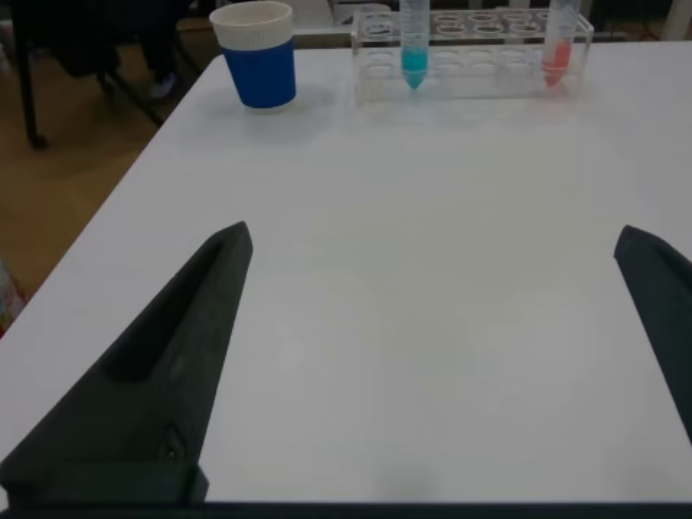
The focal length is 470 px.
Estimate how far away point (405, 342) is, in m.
0.273
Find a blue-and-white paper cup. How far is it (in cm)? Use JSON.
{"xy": [268, 74], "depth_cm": 45.4}
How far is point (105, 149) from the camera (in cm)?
185.5
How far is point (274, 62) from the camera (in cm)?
44.9
